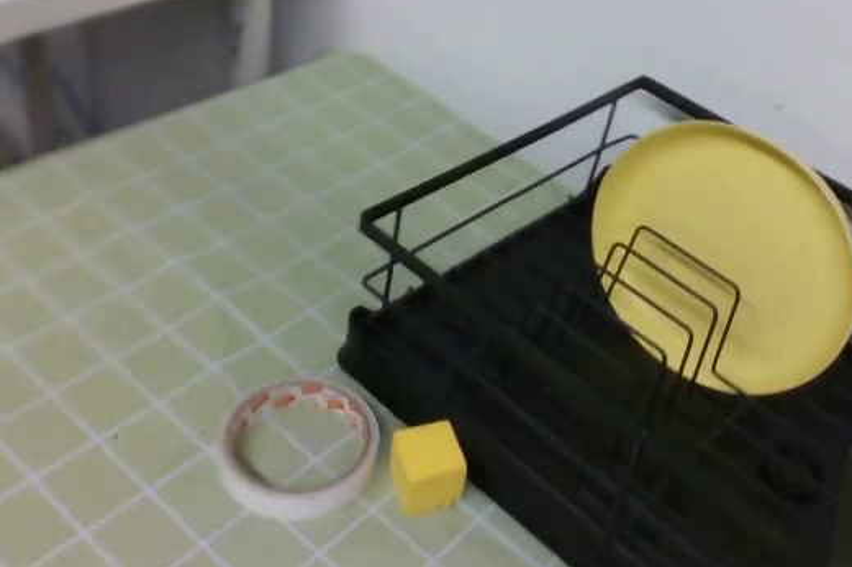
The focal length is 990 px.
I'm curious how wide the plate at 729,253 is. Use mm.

185 millimeters.

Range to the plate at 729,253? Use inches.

25.1 inches.

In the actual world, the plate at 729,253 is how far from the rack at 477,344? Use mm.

173 millimeters.

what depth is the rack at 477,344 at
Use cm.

64.0 centimeters.

